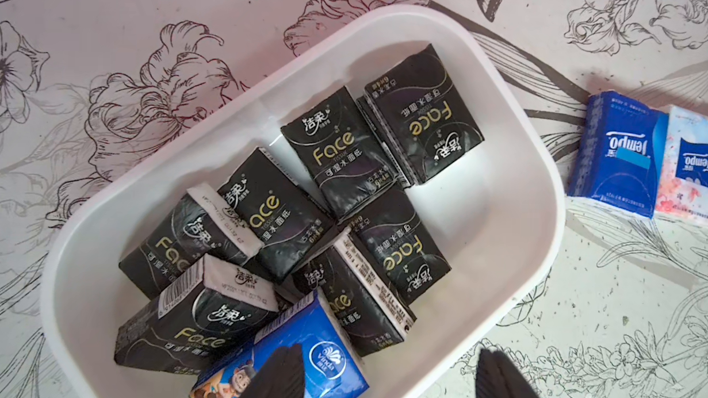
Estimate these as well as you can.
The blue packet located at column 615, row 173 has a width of 5.6 centimetres.
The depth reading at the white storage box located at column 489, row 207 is 26.7 centimetres.
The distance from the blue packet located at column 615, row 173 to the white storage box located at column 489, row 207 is 8.5 centimetres.
